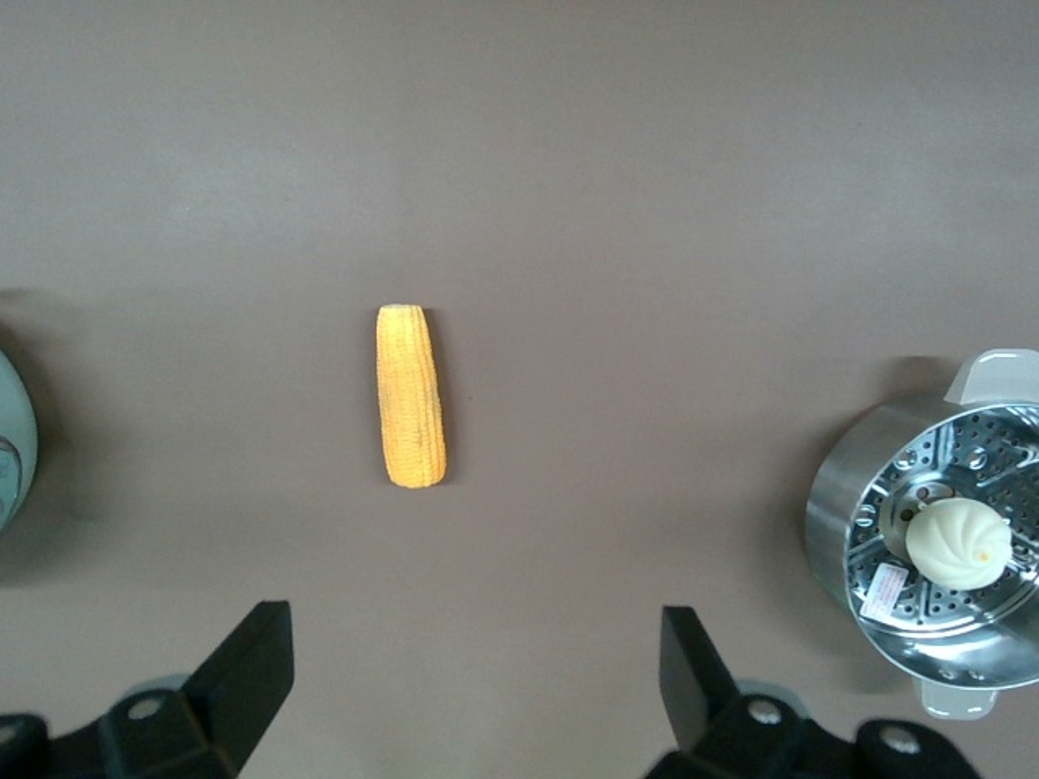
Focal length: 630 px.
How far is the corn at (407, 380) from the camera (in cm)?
51.9
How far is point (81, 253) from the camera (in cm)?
53.6
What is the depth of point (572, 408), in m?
0.551
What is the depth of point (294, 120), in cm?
51.4
